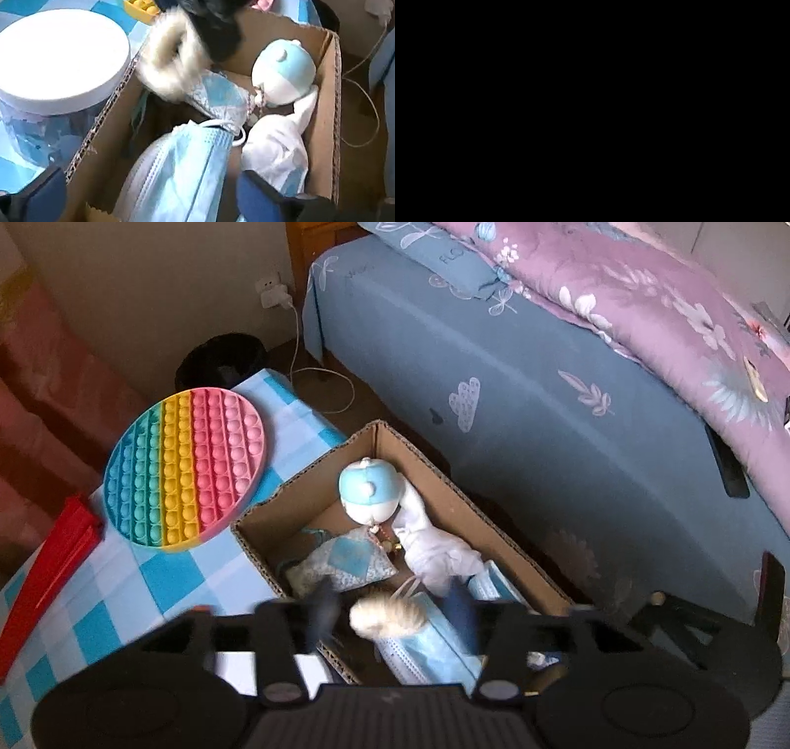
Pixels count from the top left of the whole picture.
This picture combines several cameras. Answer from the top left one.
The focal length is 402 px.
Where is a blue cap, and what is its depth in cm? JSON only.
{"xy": [285, 67], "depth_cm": 27.6}
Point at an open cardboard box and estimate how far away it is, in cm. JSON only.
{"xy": [331, 92], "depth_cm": 24.8}
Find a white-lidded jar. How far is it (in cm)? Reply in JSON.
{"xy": [57, 49], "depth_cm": 26.1}
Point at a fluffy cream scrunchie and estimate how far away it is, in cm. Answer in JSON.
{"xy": [168, 54], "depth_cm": 18.4}
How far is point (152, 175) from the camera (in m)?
0.224
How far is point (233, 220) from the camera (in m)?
0.233
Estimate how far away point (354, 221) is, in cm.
7.8
